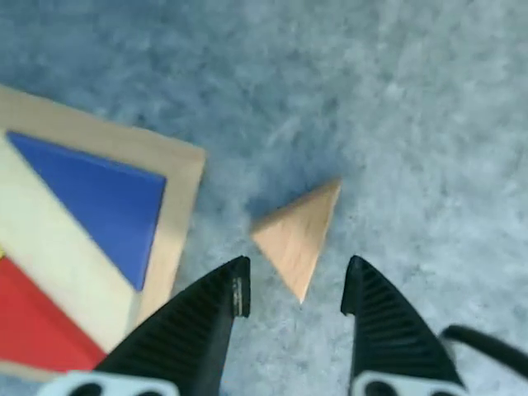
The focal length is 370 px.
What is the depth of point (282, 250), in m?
0.124
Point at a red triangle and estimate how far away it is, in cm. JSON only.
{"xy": [39, 337], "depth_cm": 14.6}
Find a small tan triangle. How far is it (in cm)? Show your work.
Location: (290, 235)
Opposite edges: (260, 220), (324, 242)
Span in pixels = √((324 − 260)² + (242 − 220)²) = 68 px
Actual span ≈ 2.2 cm
Distance from the camera = focal length × actual span / span in pixels = 370 × 2.2 / 68 = 12.0 cm
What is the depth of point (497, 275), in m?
0.136
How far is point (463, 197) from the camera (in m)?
0.123
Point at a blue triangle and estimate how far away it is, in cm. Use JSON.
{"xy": [112, 197], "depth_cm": 11.9}
